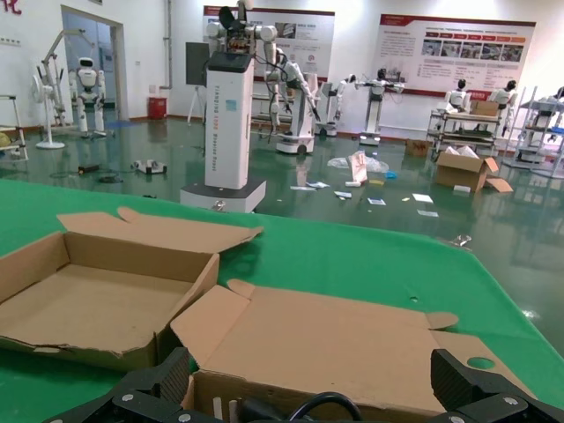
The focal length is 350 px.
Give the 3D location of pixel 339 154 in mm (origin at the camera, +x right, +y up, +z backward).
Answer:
(934, 986, -5791)

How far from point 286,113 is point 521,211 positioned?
12.154 feet

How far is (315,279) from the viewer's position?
1.796 feet

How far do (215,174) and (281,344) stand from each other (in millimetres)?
2387

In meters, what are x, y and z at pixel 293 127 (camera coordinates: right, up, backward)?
(0.148, 1.399, -5.610)

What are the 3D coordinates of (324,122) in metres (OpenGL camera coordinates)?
(0.779, 1.747, -6.597)

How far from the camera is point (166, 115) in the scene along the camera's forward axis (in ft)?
24.164

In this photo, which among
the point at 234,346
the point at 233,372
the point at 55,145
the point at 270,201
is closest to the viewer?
the point at 233,372

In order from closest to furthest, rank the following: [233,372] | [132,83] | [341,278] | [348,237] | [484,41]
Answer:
[233,372]
[341,278]
[348,237]
[484,41]
[132,83]

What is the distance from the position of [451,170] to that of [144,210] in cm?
465.6

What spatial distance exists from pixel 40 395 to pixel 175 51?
7796mm

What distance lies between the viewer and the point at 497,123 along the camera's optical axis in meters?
5.530

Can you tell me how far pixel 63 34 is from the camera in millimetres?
5084

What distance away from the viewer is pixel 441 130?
226.69 inches

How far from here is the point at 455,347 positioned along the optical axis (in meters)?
0.398

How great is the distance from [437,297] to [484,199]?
4.184 metres

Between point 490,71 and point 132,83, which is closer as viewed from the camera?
point 490,71

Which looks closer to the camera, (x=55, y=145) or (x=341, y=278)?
(x=341, y=278)

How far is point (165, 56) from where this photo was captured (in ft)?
23.187

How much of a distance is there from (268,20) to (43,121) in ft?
13.633

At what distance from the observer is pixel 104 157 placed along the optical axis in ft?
14.850

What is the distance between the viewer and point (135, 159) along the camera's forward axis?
4572 mm

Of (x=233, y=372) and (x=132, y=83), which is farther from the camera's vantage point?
(x=132, y=83)
